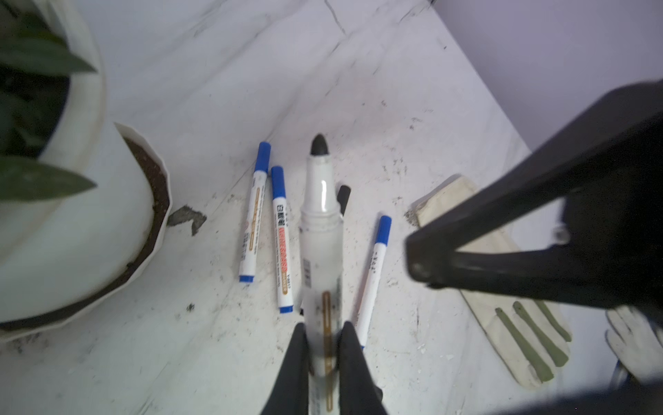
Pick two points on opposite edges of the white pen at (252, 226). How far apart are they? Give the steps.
Actual size ~ 13.6 cm
Edges: (245, 282), (263, 141)
Size in pixels = sqrt((263 - 245)**2 + (282 - 141)**2) = 142 px
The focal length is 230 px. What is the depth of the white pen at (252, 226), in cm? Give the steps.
Depth = focal length * actual size / size in pixels = 230 * 13.6 / 142 = 22.0 cm
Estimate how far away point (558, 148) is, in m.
0.065
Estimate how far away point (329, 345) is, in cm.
7.9
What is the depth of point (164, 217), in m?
0.193
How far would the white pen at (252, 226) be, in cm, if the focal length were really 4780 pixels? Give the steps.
Depth = focal length * actual size / size in pixels = 4780 * 13.6 / 142 = 457.8 cm
